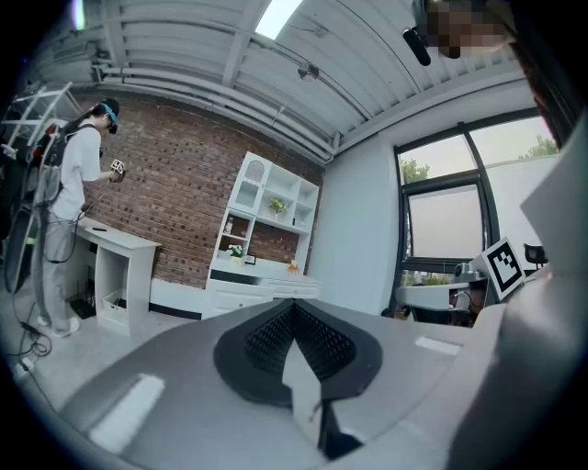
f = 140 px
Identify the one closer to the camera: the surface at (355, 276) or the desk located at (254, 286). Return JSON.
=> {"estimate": "desk located at (254, 286)"}
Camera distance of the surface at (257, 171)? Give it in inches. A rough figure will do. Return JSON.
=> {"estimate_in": 55}
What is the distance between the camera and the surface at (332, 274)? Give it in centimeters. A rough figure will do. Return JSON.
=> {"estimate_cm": 162}
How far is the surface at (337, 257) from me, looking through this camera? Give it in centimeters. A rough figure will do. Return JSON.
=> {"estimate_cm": 164}
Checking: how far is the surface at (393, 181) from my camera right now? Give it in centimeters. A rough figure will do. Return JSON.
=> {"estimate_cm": 134}
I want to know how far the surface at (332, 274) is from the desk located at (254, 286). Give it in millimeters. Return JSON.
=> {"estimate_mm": 1131}
